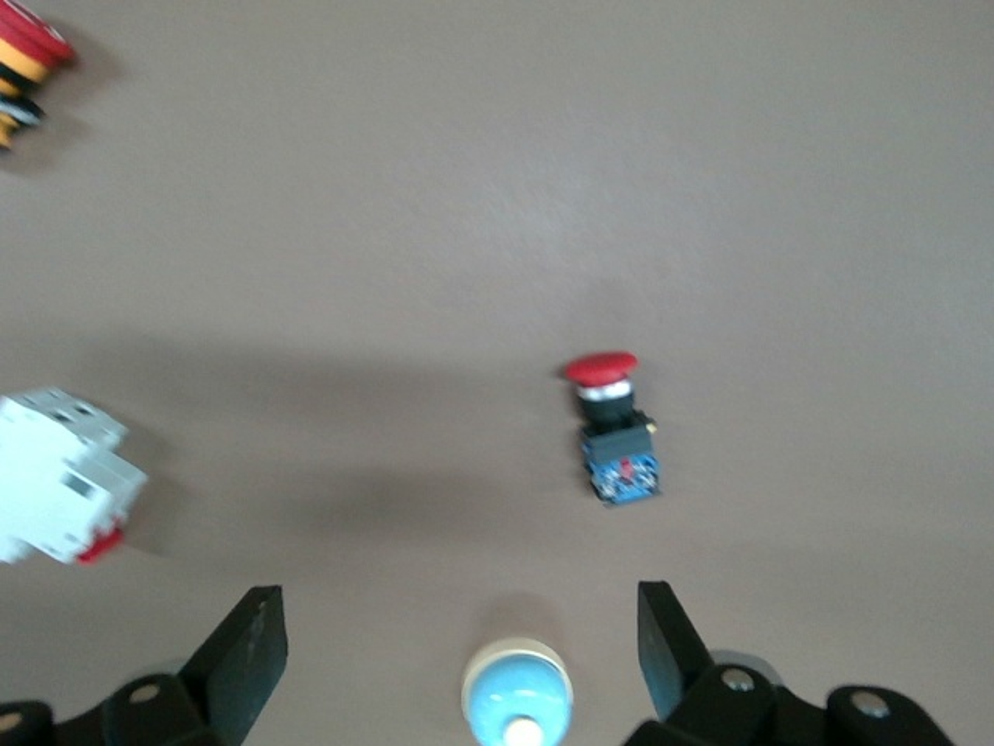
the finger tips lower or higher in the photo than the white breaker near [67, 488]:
lower
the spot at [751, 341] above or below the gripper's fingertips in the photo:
above
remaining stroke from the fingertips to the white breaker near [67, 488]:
13.2 centimeters
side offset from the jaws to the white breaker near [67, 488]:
left 20.2 centimeters
